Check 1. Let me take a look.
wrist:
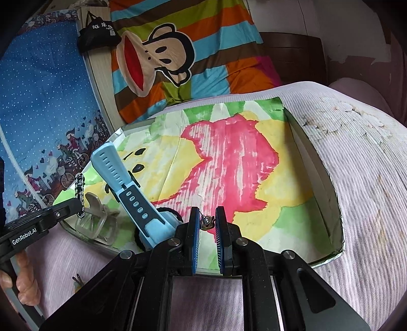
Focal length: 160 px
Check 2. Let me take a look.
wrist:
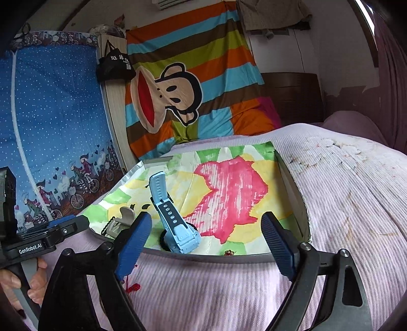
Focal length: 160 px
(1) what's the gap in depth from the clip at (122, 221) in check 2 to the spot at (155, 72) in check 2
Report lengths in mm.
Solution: 1046 millimetres
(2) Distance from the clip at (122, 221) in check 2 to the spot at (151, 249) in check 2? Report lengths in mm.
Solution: 82 millimetres
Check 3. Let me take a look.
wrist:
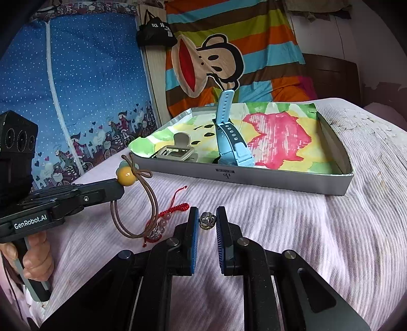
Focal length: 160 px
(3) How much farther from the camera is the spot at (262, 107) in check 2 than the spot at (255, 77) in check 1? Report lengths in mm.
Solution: 283 millimetres
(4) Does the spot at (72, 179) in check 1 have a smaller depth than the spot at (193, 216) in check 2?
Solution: no
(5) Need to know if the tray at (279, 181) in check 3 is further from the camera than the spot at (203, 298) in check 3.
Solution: yes
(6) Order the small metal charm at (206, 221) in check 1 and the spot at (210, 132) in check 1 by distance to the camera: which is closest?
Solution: the small metal charm at (206, 221) in check 1
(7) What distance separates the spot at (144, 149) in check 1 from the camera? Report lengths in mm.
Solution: 274 millimetres
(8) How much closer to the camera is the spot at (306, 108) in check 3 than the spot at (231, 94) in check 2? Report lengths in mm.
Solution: 921 millimetres
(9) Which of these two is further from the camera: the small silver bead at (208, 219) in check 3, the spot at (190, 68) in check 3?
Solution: the spot at (190, 68) in check 3
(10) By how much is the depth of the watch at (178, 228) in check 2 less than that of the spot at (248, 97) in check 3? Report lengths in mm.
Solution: 913 millimetres
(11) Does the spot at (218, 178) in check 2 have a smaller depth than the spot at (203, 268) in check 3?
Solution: no
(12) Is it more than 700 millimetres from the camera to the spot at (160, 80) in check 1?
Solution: yes
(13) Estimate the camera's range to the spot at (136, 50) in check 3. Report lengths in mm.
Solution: 875 millimetres
